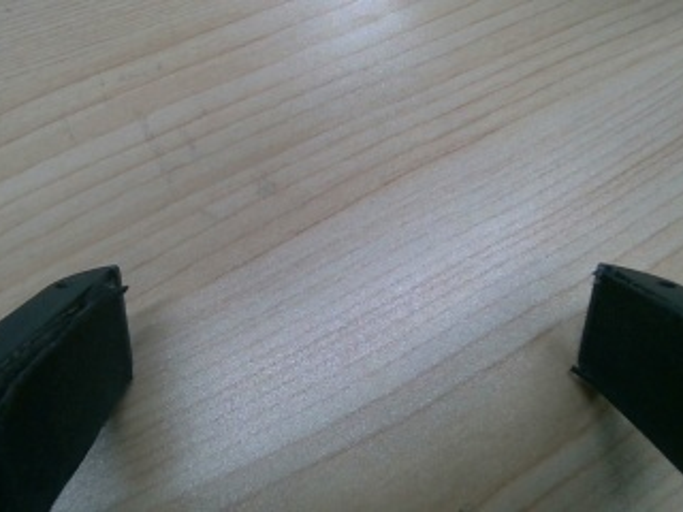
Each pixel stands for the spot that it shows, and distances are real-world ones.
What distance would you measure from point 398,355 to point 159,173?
0.244 feet

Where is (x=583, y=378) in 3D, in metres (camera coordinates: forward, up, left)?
(0.098, -0.025, -0.049)

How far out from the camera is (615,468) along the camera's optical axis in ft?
0.302

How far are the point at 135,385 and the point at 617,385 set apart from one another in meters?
0.090

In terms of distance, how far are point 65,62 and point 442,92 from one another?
0.112 metres

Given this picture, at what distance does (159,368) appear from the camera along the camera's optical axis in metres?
0.095

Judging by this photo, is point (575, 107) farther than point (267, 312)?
Yes

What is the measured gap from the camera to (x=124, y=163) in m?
0.117

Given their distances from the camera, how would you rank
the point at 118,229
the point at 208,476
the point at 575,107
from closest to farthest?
the point at 208,476 → the point at 118,229 → the point at 575,107

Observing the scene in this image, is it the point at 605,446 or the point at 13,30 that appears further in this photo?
the point at 13,30

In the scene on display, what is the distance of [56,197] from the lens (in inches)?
4.39

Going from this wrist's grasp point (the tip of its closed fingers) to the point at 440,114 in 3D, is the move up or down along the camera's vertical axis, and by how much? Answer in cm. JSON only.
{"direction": "up", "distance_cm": 4.6}

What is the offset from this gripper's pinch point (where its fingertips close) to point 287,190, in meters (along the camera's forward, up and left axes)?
(0.002, 0.024, 0.014)

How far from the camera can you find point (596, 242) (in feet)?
0.374

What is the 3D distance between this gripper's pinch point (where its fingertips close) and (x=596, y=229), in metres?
0.062

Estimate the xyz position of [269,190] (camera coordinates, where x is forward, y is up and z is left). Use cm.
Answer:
(11.6, 1.6, 1.8)

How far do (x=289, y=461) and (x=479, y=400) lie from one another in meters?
0.040

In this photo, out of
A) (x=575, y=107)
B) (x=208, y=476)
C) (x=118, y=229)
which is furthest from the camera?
(x=575, y=107)

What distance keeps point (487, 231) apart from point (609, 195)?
34mm

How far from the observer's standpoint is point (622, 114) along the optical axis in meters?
0.133

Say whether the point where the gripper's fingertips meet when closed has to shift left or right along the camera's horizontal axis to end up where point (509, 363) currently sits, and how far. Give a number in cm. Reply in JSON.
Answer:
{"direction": "right", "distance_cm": 3.4}

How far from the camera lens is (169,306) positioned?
10.1 centimetres

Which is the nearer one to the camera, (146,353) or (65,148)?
(146,353)

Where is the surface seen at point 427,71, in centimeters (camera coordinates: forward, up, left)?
(13.6, 5.4, -2.5)

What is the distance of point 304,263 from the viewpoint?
10.7cm

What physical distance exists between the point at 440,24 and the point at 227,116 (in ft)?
0.240

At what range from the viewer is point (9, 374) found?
53 mm
